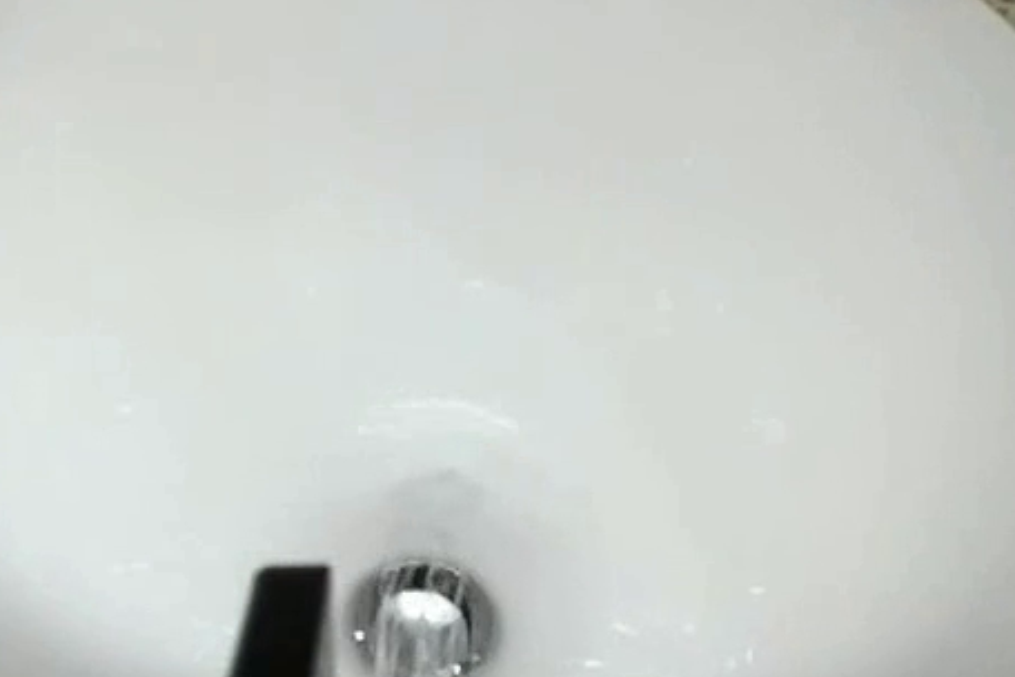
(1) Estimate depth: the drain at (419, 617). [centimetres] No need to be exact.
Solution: 47 cm
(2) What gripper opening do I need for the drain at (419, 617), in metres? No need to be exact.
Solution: 0.04 m
